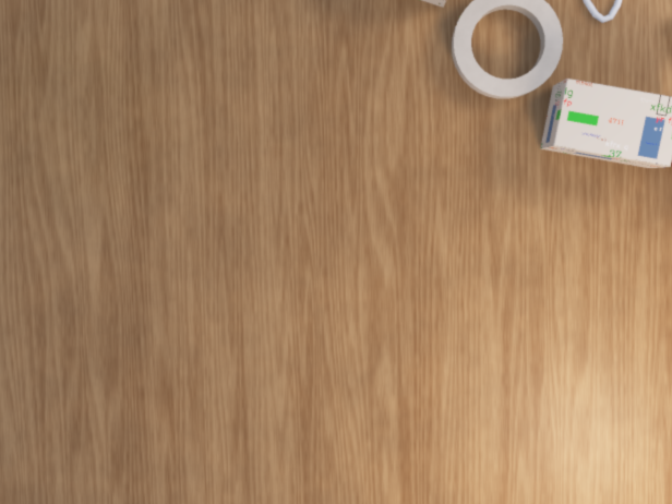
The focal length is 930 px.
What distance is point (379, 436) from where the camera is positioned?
40.36 inches

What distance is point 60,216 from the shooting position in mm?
1019

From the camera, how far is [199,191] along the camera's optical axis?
1.012 meters

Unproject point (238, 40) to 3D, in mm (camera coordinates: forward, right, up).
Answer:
(1000, -105, 227)

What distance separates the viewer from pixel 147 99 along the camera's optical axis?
39.65 inches

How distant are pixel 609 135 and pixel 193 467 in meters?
0.567

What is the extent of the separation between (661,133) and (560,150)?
9.9 cm

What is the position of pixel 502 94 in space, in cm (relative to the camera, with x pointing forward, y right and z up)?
(97.2, 17.3, 16.4)

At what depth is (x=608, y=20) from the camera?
98.2cm

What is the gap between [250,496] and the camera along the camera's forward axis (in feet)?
3.392

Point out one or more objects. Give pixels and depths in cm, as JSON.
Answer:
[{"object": "box", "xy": [612, 123], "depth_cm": 92.6}]

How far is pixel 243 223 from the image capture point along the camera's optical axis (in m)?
1.013

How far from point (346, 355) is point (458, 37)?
0.359 m

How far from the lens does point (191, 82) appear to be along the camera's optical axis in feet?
3.296
